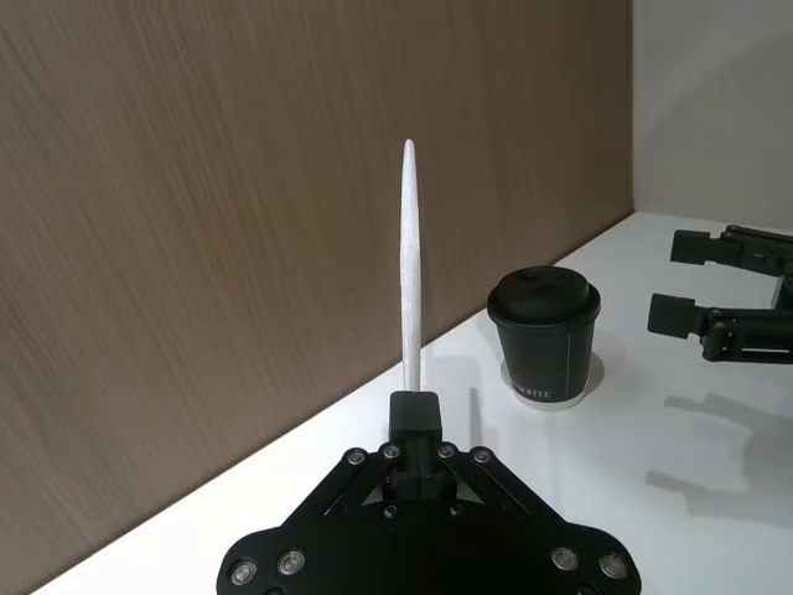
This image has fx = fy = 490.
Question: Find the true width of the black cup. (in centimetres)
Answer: 7.5

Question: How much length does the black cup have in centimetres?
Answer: 11.4

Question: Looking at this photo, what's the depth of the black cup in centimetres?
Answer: 37.0

